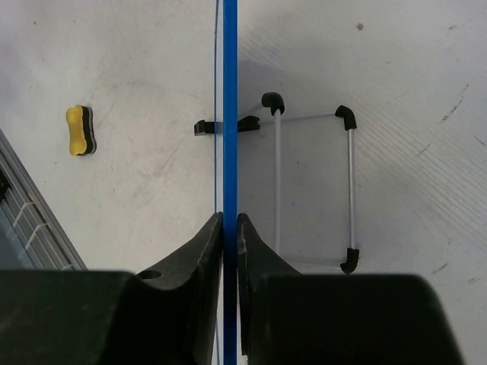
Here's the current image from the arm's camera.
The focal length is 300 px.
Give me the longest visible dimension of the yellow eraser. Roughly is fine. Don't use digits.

seventy-four millimetres

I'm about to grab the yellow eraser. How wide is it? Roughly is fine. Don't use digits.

thirty-five millimetres

